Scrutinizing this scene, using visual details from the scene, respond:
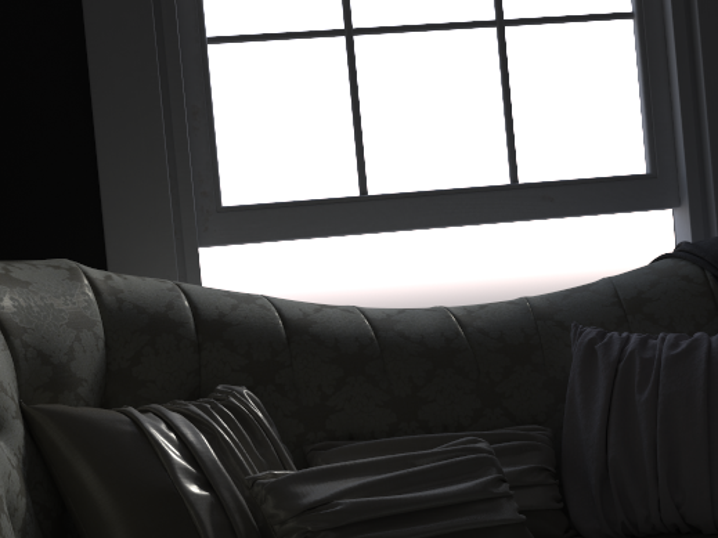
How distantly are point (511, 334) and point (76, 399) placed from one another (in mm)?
1008

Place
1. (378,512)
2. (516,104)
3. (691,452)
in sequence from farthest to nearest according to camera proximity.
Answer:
(516,104), (691,452), (378,512)

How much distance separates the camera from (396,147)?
3.41 meters

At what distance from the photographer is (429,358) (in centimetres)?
274

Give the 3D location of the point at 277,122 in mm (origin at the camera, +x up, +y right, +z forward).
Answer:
(397, -223, 3358)

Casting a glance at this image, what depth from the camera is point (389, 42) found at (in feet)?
11.2

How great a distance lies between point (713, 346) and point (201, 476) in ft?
3.54

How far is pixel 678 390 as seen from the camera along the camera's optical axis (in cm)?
247

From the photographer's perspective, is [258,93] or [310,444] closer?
[310,444]

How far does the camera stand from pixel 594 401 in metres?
2.58

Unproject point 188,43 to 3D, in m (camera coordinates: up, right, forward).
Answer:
(0.60, -0.45, 3.30)

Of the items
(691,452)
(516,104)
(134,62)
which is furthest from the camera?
(516,104)

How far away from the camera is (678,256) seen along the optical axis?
2.99 metres

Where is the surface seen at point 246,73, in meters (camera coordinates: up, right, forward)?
(0.53, -0.30, 3.35)

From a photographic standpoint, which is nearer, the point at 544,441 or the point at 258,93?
the point at 544,441

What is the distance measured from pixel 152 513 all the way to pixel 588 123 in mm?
1905

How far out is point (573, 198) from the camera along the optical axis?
136 inches

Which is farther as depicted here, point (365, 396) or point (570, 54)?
point (570, 54)

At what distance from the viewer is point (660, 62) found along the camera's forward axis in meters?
3.53

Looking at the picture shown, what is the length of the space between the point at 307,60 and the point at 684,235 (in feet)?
3.81

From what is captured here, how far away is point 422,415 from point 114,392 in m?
0.67

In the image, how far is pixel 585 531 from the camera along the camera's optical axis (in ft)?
8.21

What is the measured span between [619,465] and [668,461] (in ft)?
0.33
